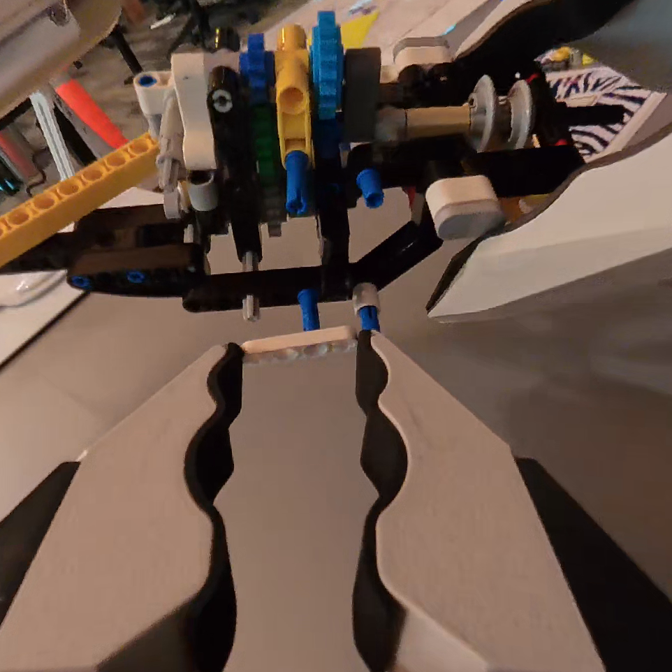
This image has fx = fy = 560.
Q1. What distance separates point (x=529, y=450) from the camera? I need it in cm.
A1. 18.7cm

Q2. In terms of distance from the camera, does point (x=361, y=513) exceed point (x=439, y=522)?
A2. yep

Q3. What's the depth to point (x=408, y=265)? I need it in cm.
A3. 16.6cm

Q4. What's farther from the viewpoint: point (x=8, y=184) or point (x=620, y=608)?
A4. point (x=8, y=184)

Q5. What depth would a depth sensor at the camera report for point (x=625, y=608)? I need it in cm.
A5. 7.0cm

